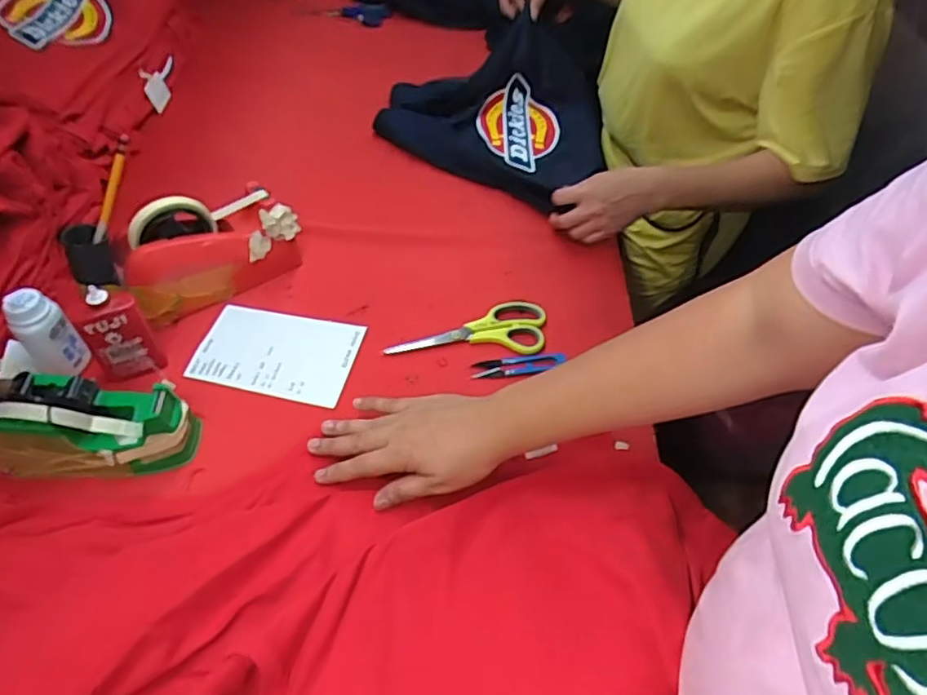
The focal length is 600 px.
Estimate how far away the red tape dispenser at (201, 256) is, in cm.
67.6
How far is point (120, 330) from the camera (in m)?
0.575
